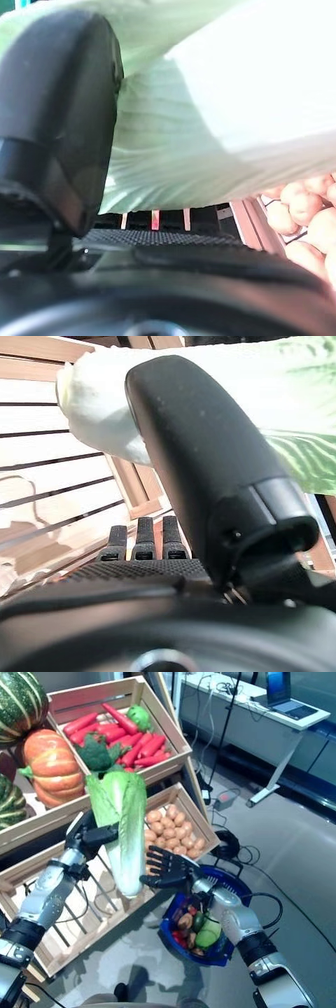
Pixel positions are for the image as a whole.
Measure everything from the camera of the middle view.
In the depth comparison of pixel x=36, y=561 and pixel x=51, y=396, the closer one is pixel x=36, y=561.
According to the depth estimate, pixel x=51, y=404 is twenty-one inches from the camera.
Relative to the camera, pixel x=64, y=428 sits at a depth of twenty-two inches.
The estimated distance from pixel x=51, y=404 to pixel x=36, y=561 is fifteen inches.
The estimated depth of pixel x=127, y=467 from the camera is twenty-two inches.
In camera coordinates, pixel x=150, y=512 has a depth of twenty-one inches.
